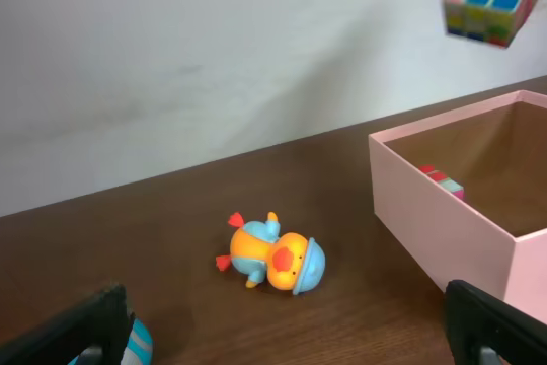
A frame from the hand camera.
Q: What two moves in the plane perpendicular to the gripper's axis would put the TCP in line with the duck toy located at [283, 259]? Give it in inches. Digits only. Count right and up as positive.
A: (-0.2, -4.6)
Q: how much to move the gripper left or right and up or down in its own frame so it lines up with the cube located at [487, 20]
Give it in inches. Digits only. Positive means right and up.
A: (6.2, 2.9)
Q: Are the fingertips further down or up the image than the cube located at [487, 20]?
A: down
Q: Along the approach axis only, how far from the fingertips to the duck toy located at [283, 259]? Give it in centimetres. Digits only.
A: 16.1
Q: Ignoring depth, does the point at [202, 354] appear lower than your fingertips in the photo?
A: yes
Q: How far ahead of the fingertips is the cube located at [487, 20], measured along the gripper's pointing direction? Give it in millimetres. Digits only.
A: 217
